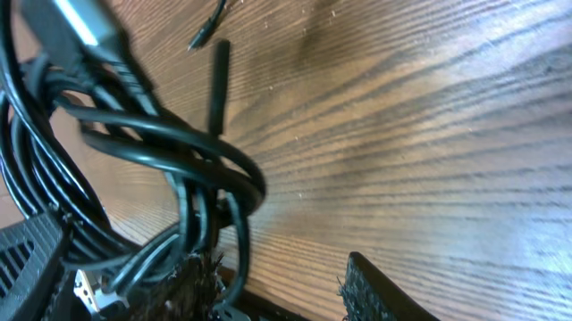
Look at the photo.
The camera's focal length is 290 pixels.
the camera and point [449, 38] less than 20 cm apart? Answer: Yep.
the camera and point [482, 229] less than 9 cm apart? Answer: Nope.
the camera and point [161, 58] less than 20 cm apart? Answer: Nope.
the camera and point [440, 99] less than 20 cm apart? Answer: Yep.
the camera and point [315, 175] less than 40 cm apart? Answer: Yep.
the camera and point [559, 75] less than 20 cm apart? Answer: Yep.
